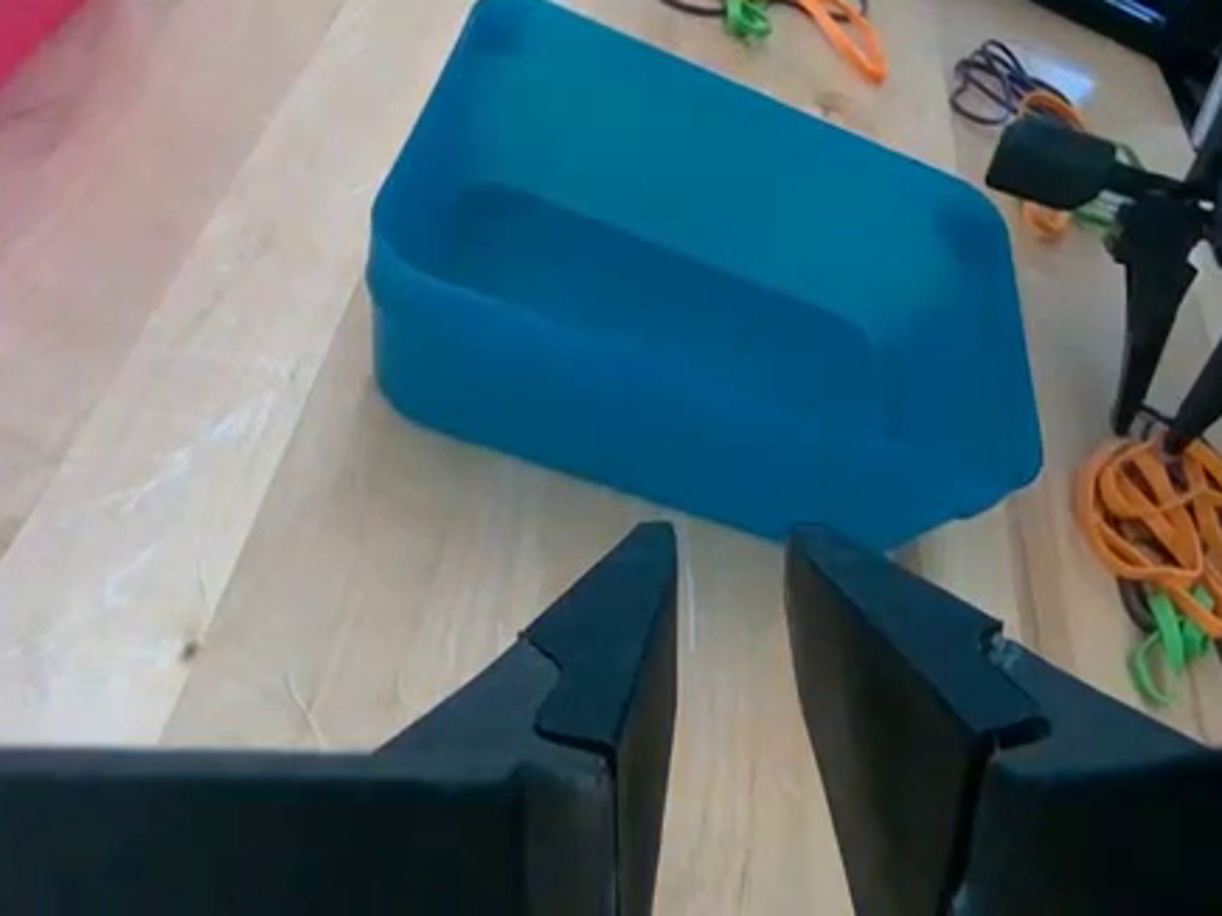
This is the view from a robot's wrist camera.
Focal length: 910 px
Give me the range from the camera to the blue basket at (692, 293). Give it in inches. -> 12.9
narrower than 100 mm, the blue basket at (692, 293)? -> No.
